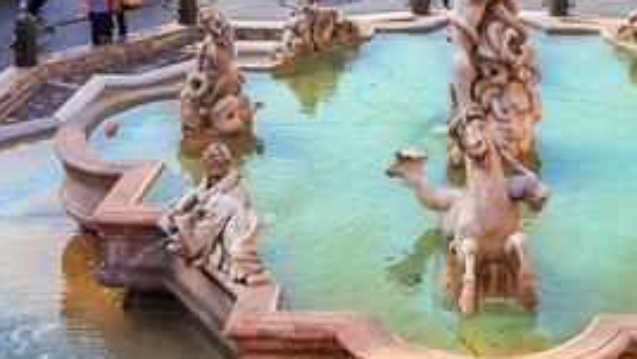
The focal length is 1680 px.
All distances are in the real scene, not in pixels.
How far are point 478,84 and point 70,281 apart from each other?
12.5 feet

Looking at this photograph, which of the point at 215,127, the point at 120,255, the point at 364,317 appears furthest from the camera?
the point at 215,127

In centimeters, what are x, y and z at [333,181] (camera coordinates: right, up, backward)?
(13, -2, -1414)

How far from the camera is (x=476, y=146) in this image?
11134 millimetres

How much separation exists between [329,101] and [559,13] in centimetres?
608

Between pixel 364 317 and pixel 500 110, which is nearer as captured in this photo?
pixel 364 317

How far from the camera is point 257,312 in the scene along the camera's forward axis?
10602 mm

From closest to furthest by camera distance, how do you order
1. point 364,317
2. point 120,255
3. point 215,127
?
point 364,317 → point 120,255 → point 215,127

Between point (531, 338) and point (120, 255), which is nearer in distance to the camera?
point (531, 338)

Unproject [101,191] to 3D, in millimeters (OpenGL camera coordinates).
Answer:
(-1736, -90, -13818)

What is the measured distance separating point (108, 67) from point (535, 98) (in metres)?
6.85

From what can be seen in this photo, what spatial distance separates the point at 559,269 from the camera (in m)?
11.9

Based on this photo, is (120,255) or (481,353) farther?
(120,255)

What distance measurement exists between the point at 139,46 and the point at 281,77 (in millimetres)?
3476

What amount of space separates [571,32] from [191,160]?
21.7ft

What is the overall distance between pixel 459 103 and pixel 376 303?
362 cm

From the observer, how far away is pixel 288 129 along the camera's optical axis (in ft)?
51.8

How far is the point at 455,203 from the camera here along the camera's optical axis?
39.2 feet

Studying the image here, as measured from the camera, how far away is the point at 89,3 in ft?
67.8

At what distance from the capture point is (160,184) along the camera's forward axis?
13.8 m

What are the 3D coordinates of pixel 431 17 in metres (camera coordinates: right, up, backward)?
(1.35, 1.94, -20.17)

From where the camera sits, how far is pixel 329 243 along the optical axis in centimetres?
1261

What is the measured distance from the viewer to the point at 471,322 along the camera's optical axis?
35.9 feet
